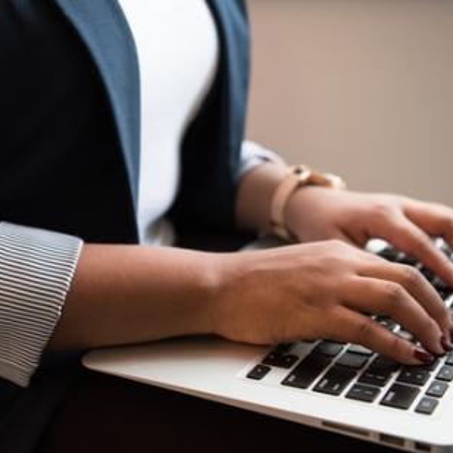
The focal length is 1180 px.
**What's the z-distance of the keyboard key at (308,371) from the camera? Tell me briefly.**
Approximately 67.1 cm.

**how wide would u say the bracelet at (287,191) is
Tell me briefly.**
Looks like 5.8 cm.

**Which of the bracelet at (287,191) or the striped shirt cuff at (15,300) is the shorter distance from the camera? Tell me briefly.**
The striped shirt cuff, by the look of it.

**Could you estimate how far the laptop keyboard is from the camera? Answer in a sentence.**
The depth is 66.9 cm.

**need distance the laptop keyboard at (381,369) to the keyboard key at (308,371)
Tell me briefly.**
Around 4.2 cm, point to point.

